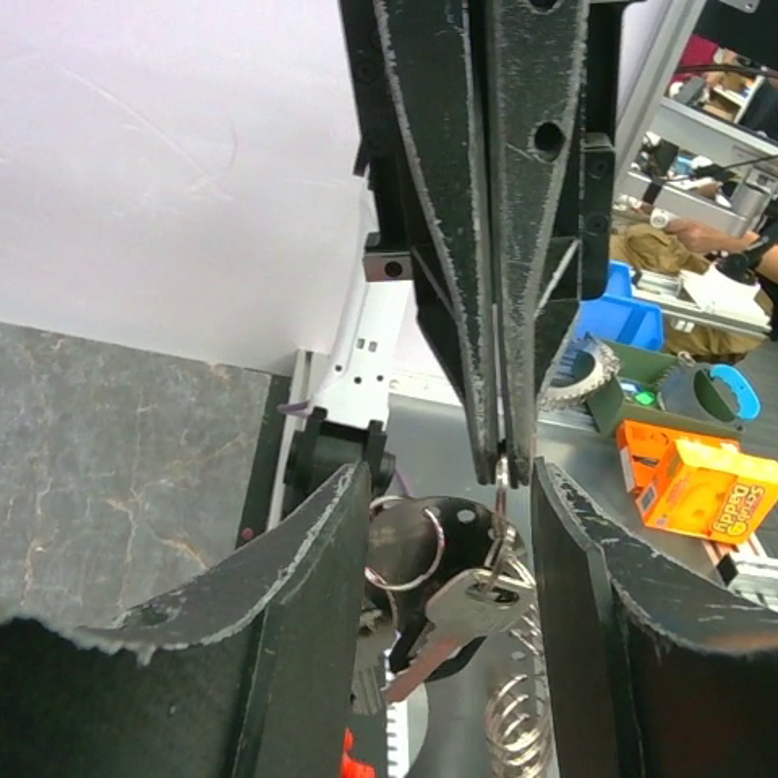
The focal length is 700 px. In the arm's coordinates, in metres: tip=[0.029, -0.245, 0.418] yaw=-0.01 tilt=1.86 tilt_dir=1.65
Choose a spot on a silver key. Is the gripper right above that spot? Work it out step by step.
Silver key: at (474, 608)
Going straight down, the gripper lands at: (410, 588)
Gap right in the image ≈ 0.016 m
Gap up in the image ≈ -0.003 m
Image right, in the arm's axes = (cos(yaw), sin(yaw)) = (cos(-0.01), sin(-0.01)) = (1.000, -0.010)
Image up, in the arm's axes = (-sin(yaw), cos(yaw)) = (0.010, 1.000)
Move = gap right * image right + gap up * image up = 0.016 * (1.000, -0.010) + (-0.003) * (0.010, 1.000) = (0.016, -0.003) m
Target = tip + move = (0.029, -0.245) + (0.016, -0.003) = (0.045, -0.248) m
Distance to move = sqrt(0.016^2 + (-0.003)^2) = 0.016 m
Lined up (within 0.02 m)? 0.016 < 0.02, so yes
